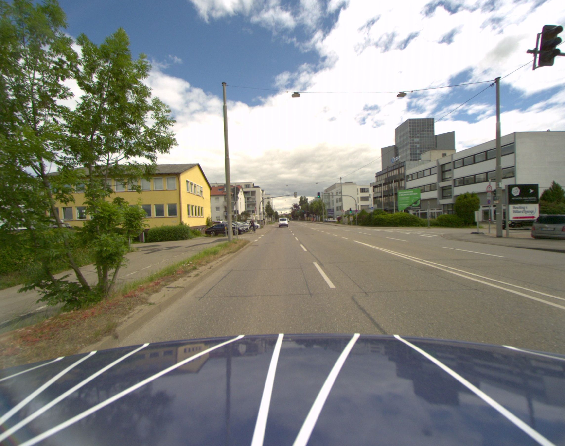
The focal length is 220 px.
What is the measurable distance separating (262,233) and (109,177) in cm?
2276

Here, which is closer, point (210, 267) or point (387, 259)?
point (210, 267)

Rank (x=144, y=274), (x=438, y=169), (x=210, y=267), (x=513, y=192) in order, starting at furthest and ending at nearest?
(x=438, y=169)
(x=513, y=192)
(x=144, y=274)
(x=210, y=267)

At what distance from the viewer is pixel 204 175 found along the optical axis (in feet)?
124

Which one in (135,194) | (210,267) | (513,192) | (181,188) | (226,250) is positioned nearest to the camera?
(135,194)

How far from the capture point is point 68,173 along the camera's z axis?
3.89 meters

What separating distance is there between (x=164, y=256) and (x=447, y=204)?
54.6 m

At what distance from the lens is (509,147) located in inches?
1442

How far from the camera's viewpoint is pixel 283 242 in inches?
660

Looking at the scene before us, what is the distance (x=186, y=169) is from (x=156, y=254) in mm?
17523

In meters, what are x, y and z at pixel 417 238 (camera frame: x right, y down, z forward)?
(10.07, 1.14, 16.77)

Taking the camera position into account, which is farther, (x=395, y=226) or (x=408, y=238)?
(x=395, y=226)

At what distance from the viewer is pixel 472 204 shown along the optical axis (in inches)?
1125

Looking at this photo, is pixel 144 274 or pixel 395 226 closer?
pixel 144 274

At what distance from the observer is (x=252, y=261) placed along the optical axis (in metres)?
9.39

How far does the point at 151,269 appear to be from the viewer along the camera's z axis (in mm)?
10319

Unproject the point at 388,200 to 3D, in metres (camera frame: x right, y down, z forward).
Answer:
(31.78, -6.69, 67.59)

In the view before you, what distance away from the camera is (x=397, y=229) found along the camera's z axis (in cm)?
2685

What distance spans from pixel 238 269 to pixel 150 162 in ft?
14.2

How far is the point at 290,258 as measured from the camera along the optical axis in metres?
9.46

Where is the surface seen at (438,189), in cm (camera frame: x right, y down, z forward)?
(3318, -711, 4789)

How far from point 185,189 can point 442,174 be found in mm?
50445

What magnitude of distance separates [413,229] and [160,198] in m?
31.5
